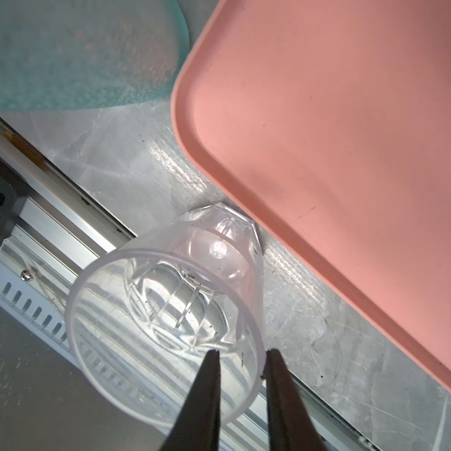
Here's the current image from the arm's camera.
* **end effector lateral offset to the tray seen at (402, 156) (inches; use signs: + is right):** 3.4
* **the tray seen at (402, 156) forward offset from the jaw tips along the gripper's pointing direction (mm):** 83
